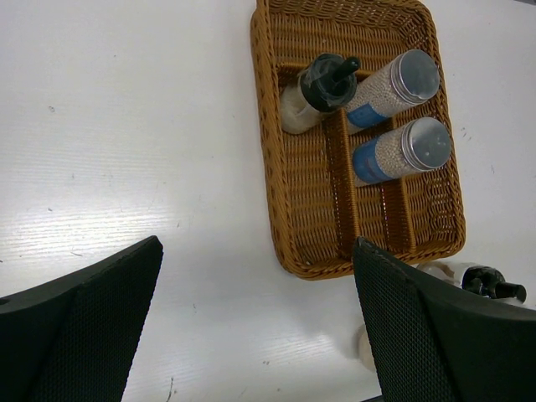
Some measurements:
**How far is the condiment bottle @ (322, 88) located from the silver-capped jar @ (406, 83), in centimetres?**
Roughly 9.0 centimeters in a straight line.

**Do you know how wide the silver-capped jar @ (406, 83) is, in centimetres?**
About 5.5 centimeters.

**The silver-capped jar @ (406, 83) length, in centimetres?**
around 11.7 centimeters

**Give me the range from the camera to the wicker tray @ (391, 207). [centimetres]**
The wicker tray @ (391, 207) sits about 48.6 centimeters away.

